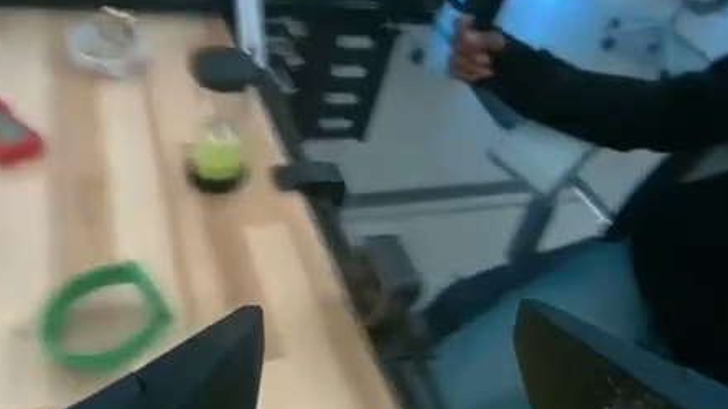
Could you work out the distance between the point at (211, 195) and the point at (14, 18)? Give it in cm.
30.6
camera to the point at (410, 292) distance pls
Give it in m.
0.320
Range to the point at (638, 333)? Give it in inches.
19.3
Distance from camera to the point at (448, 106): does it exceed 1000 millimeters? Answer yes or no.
Yes
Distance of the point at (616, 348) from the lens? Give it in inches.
3.3
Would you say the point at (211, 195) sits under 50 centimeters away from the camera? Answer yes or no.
Yes
